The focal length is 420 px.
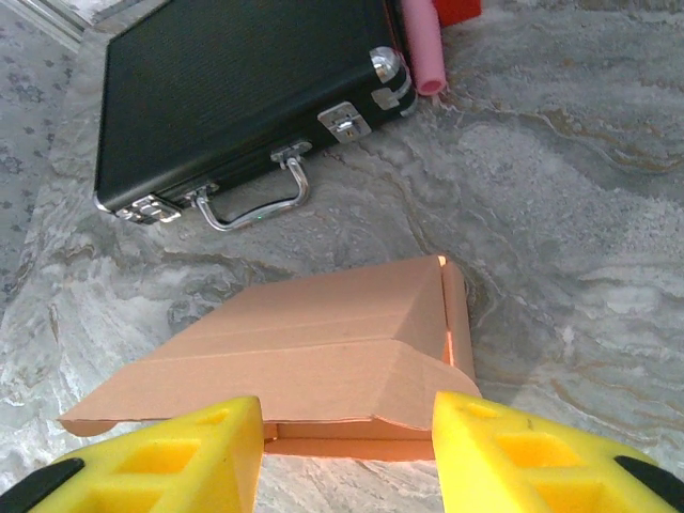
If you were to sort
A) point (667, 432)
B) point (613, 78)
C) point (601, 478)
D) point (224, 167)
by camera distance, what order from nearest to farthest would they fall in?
point (601, 478) → point (667, 432) → point (613, 78) → point (224, 167)

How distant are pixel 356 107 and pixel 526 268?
0.157m

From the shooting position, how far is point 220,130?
0.321 meters

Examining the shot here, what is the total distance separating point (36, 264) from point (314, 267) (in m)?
0.408

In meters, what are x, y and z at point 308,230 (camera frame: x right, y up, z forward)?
(-0.028, 0.022, 0.337)

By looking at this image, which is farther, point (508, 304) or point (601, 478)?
point (508, 304)

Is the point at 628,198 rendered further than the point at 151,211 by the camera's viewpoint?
No

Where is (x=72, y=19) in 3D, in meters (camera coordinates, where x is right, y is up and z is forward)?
(-0.418, 0.366, 0.636)

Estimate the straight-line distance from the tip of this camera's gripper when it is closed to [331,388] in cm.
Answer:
4.7

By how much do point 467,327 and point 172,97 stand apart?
0.307 m

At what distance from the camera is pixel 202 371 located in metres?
0.180

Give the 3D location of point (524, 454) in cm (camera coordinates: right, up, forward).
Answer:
(3.2, -3.5, 7.2)

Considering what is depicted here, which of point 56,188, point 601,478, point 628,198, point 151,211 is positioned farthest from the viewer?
point 56,188

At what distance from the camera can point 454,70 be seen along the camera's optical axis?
1.028ft

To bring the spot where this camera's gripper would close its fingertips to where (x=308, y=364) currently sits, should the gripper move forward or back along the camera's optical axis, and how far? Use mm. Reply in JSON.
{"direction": "forward", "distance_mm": 65}

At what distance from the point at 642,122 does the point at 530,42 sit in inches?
3.80

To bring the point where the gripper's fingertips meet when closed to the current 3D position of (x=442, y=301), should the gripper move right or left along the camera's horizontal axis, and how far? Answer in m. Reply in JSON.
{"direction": "right", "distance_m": 0.052}

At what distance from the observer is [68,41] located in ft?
2.119

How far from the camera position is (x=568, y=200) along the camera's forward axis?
0.253m

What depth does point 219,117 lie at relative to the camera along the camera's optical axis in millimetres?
324

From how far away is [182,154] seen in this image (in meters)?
0.337

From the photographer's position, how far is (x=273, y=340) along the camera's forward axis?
0.190 m

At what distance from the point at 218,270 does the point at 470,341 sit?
0.225 meters

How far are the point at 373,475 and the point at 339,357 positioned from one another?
0.149m

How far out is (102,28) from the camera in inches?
23.88

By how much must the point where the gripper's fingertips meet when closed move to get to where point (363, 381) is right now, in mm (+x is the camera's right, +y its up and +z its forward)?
(6, -6, 45)

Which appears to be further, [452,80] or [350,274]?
[452,80]
